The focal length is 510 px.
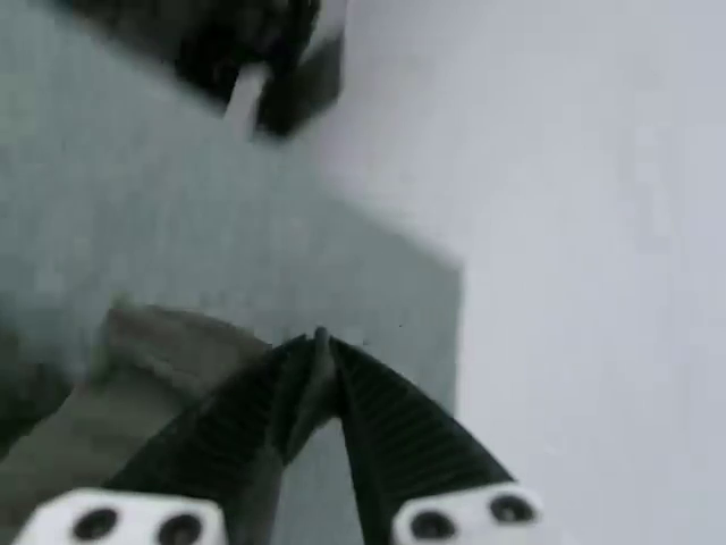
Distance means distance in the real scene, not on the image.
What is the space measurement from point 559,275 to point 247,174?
34.2 cm

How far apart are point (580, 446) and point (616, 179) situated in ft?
0.91

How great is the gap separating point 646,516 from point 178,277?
16.99 inches

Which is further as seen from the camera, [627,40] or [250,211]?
[627,40]

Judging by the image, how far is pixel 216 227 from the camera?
1.468ft

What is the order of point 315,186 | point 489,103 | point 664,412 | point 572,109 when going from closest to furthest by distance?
point 664,412 → point 315,186 → point 572,109 → point 489,103

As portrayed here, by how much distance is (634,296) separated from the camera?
0.50 metres

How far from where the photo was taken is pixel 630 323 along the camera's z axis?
49.1 centimetres

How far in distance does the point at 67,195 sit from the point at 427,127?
0.54 m

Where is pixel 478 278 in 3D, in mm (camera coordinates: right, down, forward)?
(148, 15, 627)

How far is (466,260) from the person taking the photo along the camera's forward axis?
2.131ft

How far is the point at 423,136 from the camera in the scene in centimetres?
78.4

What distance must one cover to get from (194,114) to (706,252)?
0.48 metres

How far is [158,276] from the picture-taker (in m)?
0.40

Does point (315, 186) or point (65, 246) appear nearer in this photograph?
point (65, 246)

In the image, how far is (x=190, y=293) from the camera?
413 mm

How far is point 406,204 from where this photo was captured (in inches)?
29.66

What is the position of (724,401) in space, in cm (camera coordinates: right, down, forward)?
(30.3, 11.2, 42.4)

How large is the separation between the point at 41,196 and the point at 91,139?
6.3cm

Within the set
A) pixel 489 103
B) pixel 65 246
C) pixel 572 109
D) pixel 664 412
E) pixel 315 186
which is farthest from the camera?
pixel 489 103

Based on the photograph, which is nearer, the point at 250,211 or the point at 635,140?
the point at 250,211

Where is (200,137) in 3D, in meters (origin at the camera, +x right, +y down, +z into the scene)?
(-0.140, -0.115, 0.462)

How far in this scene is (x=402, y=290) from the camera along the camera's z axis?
57.5cm
